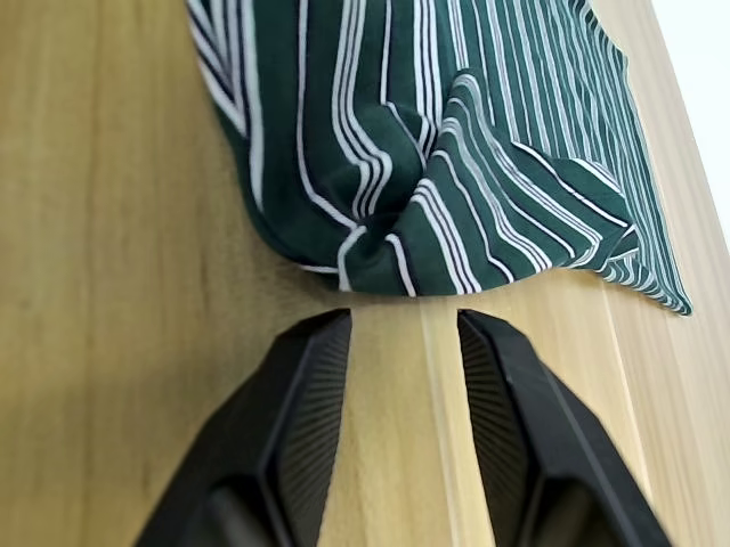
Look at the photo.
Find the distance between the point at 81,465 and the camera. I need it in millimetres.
79 millimeters
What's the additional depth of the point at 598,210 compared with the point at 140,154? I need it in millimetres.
109 millimeters
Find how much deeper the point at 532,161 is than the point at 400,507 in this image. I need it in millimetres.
75 millimeters
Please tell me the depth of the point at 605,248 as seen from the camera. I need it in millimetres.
213 millimeters
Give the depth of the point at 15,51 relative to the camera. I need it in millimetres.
85 millimeters
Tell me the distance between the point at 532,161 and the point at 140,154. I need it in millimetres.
185 millimeters
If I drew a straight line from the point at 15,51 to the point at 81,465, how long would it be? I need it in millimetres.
105 millimeters
